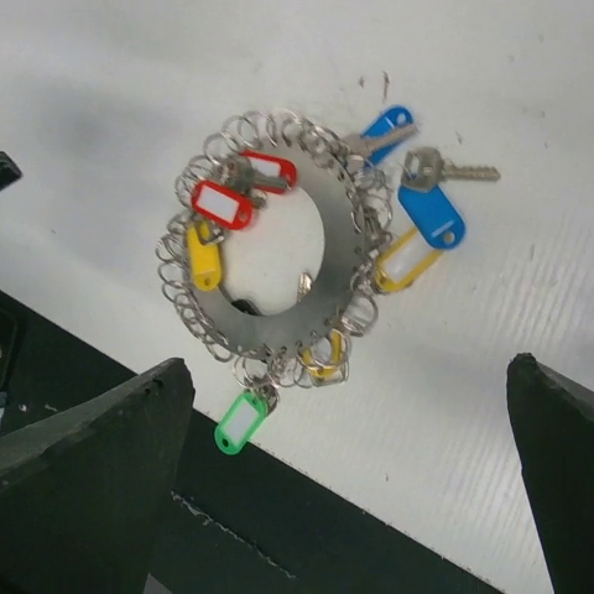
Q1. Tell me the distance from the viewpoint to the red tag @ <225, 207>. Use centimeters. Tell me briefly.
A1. The camera is separated from the red tag @ <225, 207> by 33.8 cm.

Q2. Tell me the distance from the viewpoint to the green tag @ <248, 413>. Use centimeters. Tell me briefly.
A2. The camera is separated from the green tag @ <248, 413> by 33.9 cm.

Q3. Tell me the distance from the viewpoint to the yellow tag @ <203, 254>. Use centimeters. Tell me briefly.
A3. The camera is separated from the yellow tag @ <203, 254> by 34.6 cm.

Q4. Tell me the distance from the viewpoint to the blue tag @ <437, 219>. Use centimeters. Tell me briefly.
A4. The camera is separated from the blue tag @ <437, 219> by 28.5 cm.

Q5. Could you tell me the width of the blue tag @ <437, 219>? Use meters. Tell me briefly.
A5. The span of the blue tag @ <437, 219> from edge to edge is 0.021 m.

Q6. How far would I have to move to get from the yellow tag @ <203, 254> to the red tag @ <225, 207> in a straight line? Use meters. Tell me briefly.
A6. Straight-line distance, the yellow tag @ <203, 254> to the red tag @ <225, 207>: 0.034 m.

